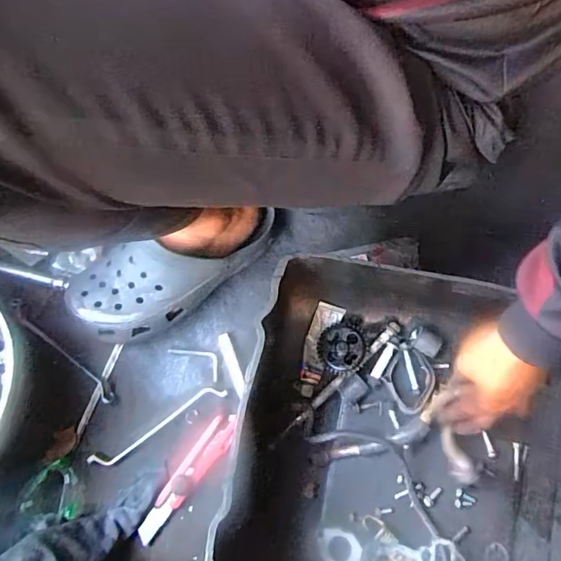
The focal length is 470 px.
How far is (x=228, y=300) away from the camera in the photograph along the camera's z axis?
594 millimetres

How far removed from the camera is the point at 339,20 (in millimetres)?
258

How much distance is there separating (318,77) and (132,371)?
0.453 metres

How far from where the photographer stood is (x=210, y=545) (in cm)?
40.7

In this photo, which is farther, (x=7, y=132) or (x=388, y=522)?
(x=388, y=522)

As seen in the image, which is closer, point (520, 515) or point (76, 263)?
point (520, 515)

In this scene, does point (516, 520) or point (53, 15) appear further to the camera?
point (516, 520)

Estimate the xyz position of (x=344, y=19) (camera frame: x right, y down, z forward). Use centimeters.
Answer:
(3.5, -14.3, 25.9)

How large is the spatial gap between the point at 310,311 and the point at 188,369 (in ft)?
0.556

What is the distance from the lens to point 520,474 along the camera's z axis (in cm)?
52.7

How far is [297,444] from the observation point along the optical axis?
0.542 metres

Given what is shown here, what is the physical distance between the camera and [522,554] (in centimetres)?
50.9

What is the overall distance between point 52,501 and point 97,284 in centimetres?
25.5

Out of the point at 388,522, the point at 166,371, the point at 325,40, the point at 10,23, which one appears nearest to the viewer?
the point at 10,23

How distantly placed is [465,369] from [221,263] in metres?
0.302

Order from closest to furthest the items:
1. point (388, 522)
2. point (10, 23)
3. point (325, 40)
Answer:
1. point (10, 23)
2. point (325, 40)
3. point (388, 522)

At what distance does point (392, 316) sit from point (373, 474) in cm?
18.3

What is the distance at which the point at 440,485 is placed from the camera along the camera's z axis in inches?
20.68

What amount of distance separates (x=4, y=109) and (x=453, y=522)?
1.837 feet

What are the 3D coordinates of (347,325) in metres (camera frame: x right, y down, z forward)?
(0.080, 0.054, 0.566)

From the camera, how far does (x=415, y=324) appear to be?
22.25 inches

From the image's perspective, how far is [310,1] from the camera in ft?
0.812

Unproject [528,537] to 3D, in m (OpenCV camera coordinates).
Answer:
(0.269, 0.278, 0.514)
